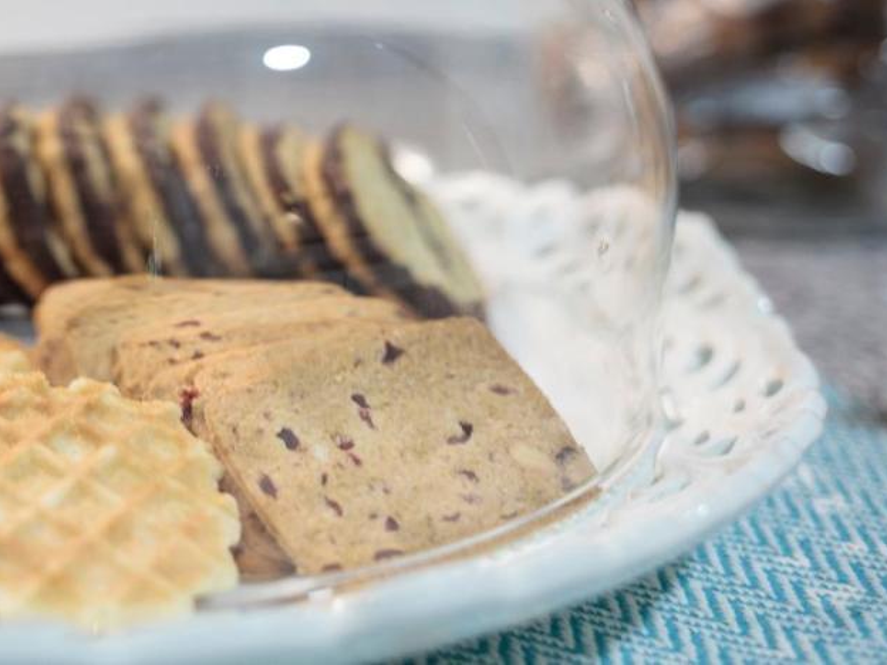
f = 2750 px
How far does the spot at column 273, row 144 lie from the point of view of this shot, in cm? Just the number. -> 58.6
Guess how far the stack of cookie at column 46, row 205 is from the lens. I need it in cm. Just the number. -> 58.5
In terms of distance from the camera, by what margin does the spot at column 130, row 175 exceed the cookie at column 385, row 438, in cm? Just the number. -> 9.1
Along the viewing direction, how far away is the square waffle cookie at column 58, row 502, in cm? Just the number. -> 46.5
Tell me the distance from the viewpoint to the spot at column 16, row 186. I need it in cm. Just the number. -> 58.4
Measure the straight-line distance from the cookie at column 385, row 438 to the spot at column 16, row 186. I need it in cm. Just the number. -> 12.0
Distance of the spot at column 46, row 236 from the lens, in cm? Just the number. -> 58.1
